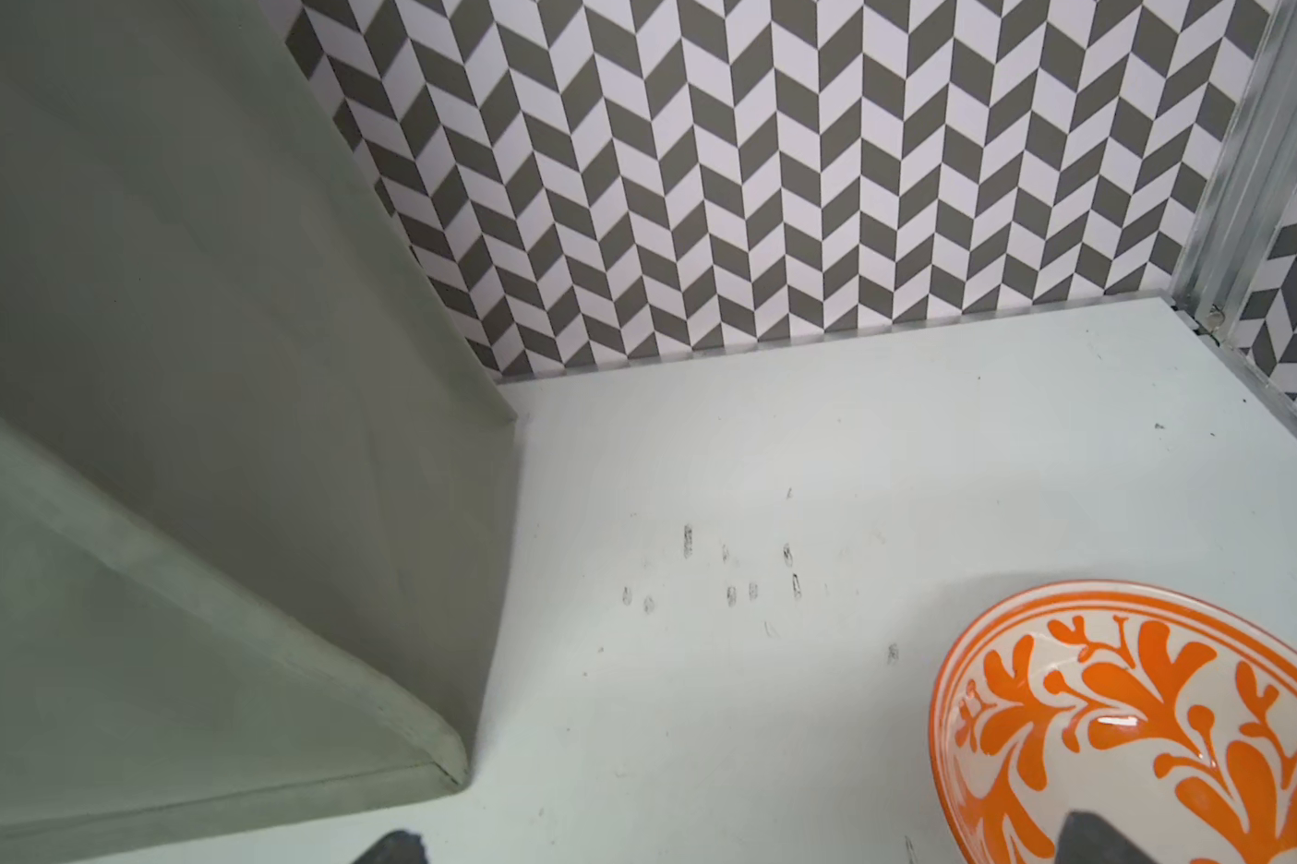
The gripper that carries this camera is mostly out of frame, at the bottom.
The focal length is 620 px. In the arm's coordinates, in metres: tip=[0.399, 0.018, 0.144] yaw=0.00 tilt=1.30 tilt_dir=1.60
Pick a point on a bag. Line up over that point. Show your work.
Bag: pixel (56, 504)
Where the gripper would land: below the image
Gap right in the image ≈ -0.142 m
Gap up in the image ≈ 0.064 m
Image right, in the arm's axes = (cos(yaw), sin(yaw)) = (cos(0.00), sin(0.00)) = (1.000, 0.000)
Image up, in the arm's axes = (-sin(yaw), cos(yaw)) = (0.000, 1.000)
Move = gap right × image right + gap up × image up = -0.142 × (1.000, 0.000) + 0.064 × (0.000, 1.000) = (-0.142, 0.064) m
Goal = tip + move = (0.399, 0.018) + (-0.142, 0.064) = (0.257, 0.082) m
Distance to move = √((-0.142)² + 0.064²) = 0.156 m
Lined up already (within 0.02 m)? 0.156 ≥ 0.02, so no
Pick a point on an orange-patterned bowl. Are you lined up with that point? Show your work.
Orange-patterned bowl: pixel (1207, 753)
Where the gripper would land: below the image
Gap right in the image ≈ 0.151 m
Gap up in the image ≈ 0.065 m
Image right, in the arm's axes = (cos(yaw), sin(yaw)) = (cos(0.00), sin(0.00)) = (1.000, 0.000)
Image up, in the arm's axes = (-sin(yaw), cos(yaw)) = (0.000, 1.000)
Move = gap right × image right + gap up × image up = 0.151 × (1.000, 0.000) + 0.065 × (0.000, 1.000) = (0.151, 0.065) m
Goal = tip + move = (0.399, 0.018) + (0.151, 0.065) = (0.550, 0.083) m
Distance to move = √(0.151² + 0.065²) = 0.164 m
Lined up (within 0.02 m)? 0.164 ≥ 0.02, so no
